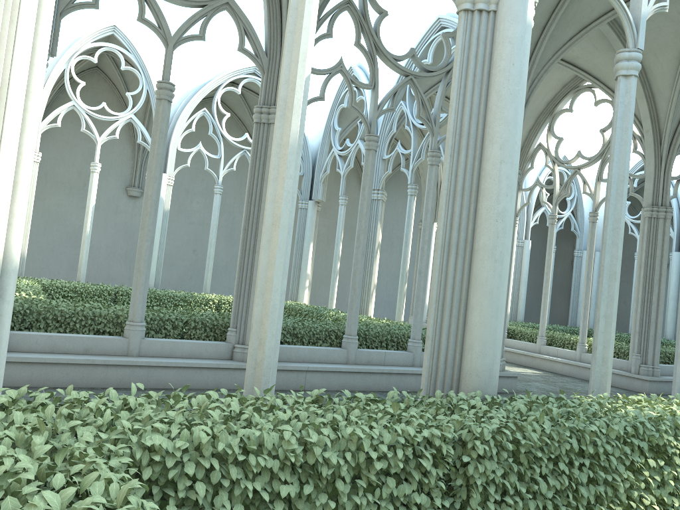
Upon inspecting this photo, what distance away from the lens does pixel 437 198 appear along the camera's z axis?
20057 mm

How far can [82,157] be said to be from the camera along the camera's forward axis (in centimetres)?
1912

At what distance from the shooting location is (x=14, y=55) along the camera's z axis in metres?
3.01

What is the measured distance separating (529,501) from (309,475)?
1427 mm

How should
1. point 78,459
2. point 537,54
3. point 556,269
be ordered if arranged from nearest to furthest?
point 78,459, point 537,54, point 556,269

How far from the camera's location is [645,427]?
405 centimetres

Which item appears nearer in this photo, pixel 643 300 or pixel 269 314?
pixel 269 314

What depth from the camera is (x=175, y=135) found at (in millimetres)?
16334

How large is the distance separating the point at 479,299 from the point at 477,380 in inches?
23.3

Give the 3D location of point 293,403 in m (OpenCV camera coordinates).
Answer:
(-0.27, 0.86, 3.41)

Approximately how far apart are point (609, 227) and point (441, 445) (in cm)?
329

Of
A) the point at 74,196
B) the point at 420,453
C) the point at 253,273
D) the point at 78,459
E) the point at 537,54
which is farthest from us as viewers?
the point at 74,196

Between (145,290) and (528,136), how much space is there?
41.1 ft

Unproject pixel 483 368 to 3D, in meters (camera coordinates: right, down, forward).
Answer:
(1.05, 0.83, 4.31)

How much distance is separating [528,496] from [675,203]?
21.6 meters

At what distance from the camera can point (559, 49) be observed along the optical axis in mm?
10855

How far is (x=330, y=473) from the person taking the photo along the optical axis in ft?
9.01

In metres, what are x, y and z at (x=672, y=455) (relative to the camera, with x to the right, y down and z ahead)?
(2.31, 1.39, 4.08)

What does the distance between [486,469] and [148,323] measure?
20.2ft

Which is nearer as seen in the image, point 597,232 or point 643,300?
point 643,300

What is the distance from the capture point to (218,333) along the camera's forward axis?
877 cm

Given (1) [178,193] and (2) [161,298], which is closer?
(2) [161,298]

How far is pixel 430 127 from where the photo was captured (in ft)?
33.5
